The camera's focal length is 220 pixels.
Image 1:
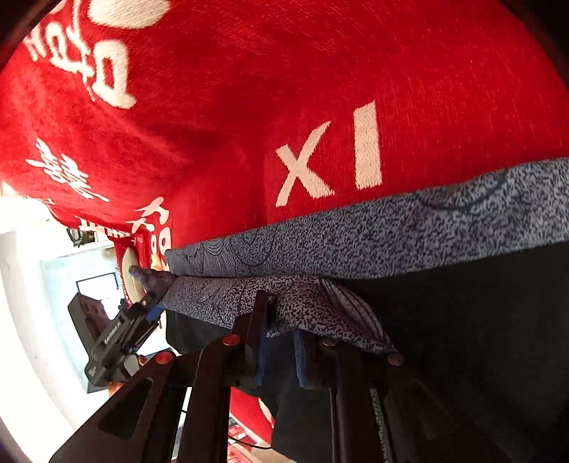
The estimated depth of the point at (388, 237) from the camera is 8.9 centimeters.
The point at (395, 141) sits 9.2 centimeters from the camera.
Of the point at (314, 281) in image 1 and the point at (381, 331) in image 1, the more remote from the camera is the point at (314, 281) in image 1.
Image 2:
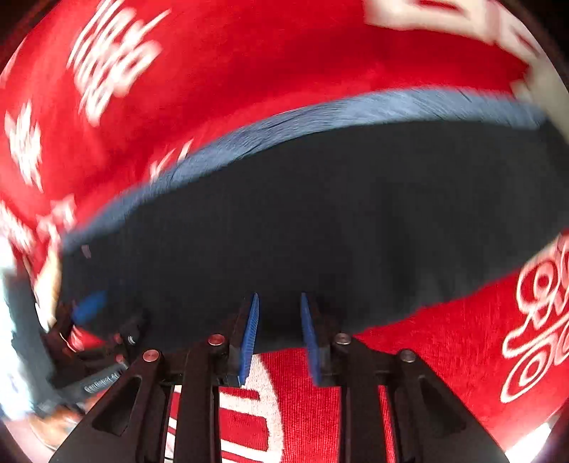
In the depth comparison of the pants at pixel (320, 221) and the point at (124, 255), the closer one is the pants at pixel (320, 221).
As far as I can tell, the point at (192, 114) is 20.9 centimeters from the camera.
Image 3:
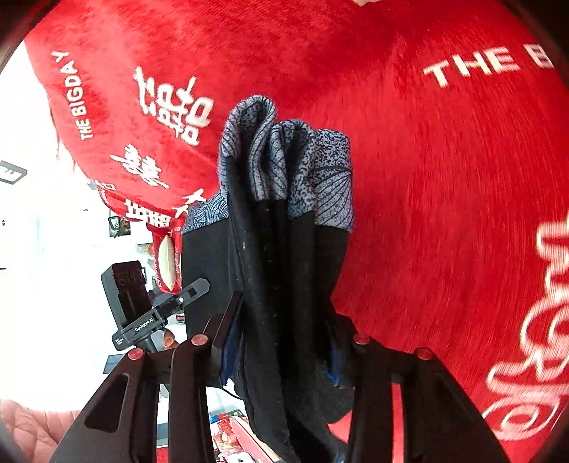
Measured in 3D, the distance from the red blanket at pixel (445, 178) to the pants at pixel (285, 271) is 14.0 centimeters.
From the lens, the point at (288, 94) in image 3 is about 21.8 centimeters away.
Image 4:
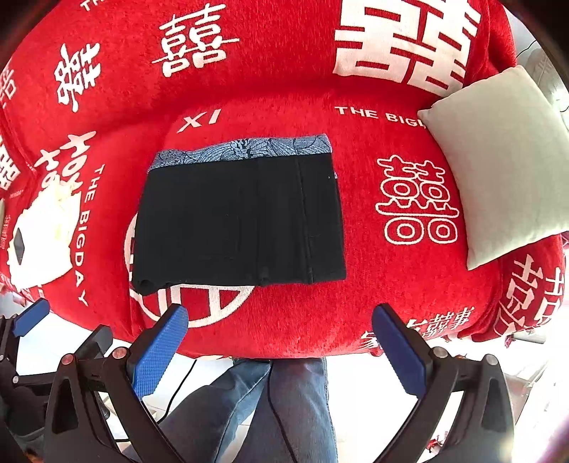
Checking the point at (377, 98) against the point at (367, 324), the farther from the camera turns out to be the point at (377, 98).
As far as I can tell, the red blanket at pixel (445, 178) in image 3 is 12.8 centimeters from the camera.
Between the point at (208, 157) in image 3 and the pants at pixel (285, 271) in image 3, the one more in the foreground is the pants at pixel (285, 271) in image 3.
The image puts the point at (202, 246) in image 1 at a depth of 20.7 centimeters.
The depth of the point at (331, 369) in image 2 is 6.3 centimeters.
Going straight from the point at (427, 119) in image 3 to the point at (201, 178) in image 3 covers 49.9 centimeters.
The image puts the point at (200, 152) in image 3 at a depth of 38.3 centimeters.
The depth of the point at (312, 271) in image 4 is 23.4 centimeters.
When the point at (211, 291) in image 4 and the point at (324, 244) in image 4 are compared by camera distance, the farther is the point at (211, 291) in image 4.
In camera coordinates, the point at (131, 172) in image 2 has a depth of 26.5 centimeters.
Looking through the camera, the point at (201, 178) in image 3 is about 51.1 centimeters away.
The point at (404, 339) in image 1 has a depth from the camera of 9.2 centimeters.
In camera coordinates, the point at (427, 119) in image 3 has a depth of 13.1 centimeters.
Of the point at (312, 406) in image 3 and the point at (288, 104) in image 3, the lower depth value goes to the point at (312, 406) in image 3.
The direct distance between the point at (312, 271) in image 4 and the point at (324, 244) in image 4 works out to 3.2 centimeters.
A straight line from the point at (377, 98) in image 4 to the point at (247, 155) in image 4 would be 34.0 centimeters long.
